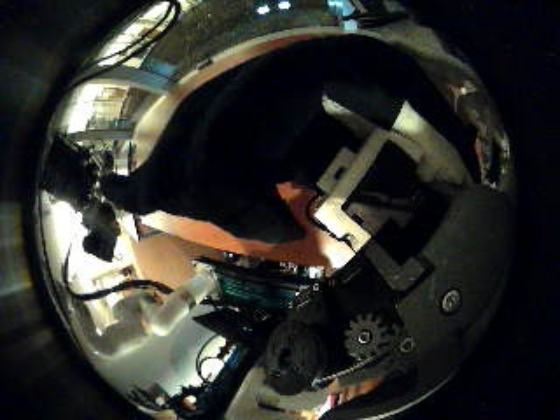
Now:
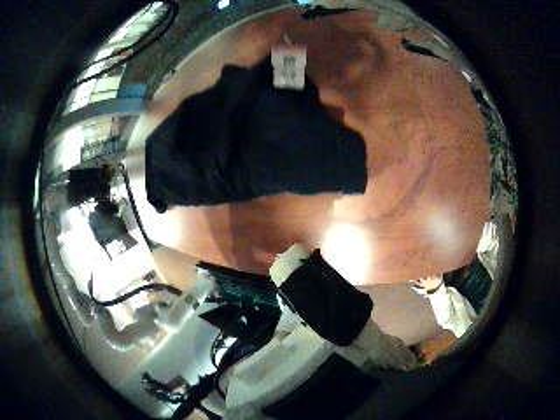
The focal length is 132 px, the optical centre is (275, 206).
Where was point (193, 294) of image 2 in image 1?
[190, 292]
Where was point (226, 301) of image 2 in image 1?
[223, 305]
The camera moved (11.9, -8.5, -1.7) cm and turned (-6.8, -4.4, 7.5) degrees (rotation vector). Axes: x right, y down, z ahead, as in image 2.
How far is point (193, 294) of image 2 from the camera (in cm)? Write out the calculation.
In image 1: (190, 292)
Lens distortion: too large to triangulate
Depth: about 44.9 cm
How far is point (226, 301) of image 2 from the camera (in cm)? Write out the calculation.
In image 1: (223, 305)
Lens distortion: too large to triangulate
Depth: about 58.2 cm
